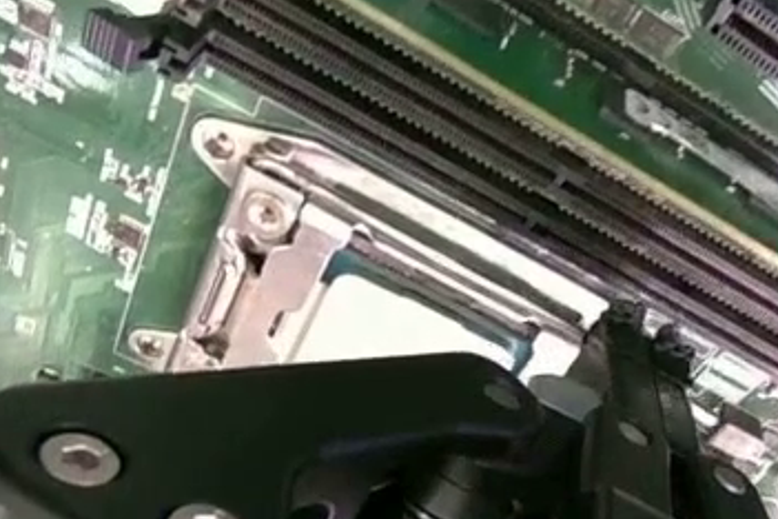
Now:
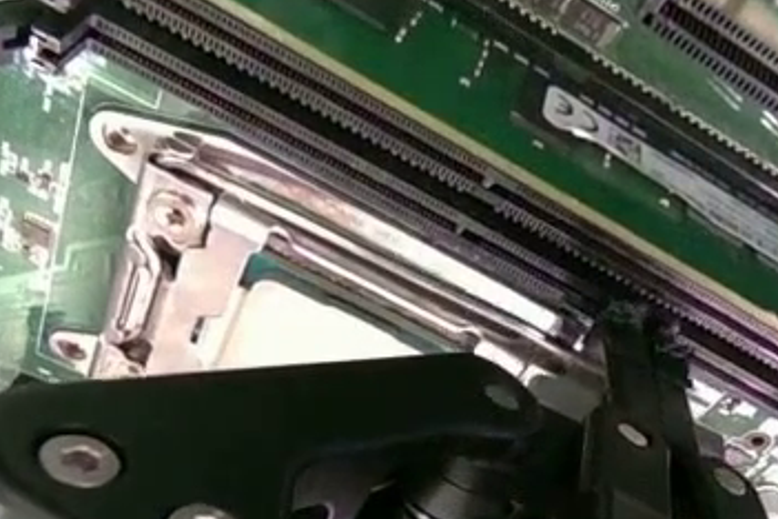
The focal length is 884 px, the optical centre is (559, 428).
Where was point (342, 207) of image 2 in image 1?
[420, 206]
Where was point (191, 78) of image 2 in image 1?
[295, 87]
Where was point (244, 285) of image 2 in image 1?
[325, 280]
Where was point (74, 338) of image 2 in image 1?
[152, 336]
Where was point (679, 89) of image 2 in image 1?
[732, 95]
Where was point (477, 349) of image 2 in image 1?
[537, 338]
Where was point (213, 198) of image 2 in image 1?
[304, 198]
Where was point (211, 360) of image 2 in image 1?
[287, 353]
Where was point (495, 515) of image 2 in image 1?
moved
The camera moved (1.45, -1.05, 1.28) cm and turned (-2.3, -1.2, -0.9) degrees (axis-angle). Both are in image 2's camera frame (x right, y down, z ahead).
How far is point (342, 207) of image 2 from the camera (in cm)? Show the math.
In image 1: (420, 206)
Lens distortion: small
Without the rotation = (420, 206) rotated by (2.3, 1.2, 0.9) degrees = (441, 167)
Disparity in x = 441 − 342 = 99 px
Pixels from centre = 441 − 559 = -118 px
Depth = (focal length × move right − pixels from centre × move ahead) ÷ disparity = (884 × 1.45 − (-118) × 1.28) ÷ 99 = (1281.8 − (-151.04)) ÷ 99 = 1432.84 ÷ 99 = 14.5 cm
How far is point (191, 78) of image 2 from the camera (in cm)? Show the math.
In image 1: (295, 87)
Lens distortion: small
Without the rotation = (295, 87) rotated by (2.3, 1.2, 0.9) degrees = (317, 44)
Disparity in x = 317 − 191 = 126 px
Pixels from centre = 317 − 559 = -242 px
Depth = (focal length × move right − pixels from centre × move ahead) ÷ disparity = (884 × 1.45 − (-242) × 1.28) ÷ 126 = (1281.8 − (-309.76)) ÷ 126 = 1591.56 ÷ 126 = 12.6 cm
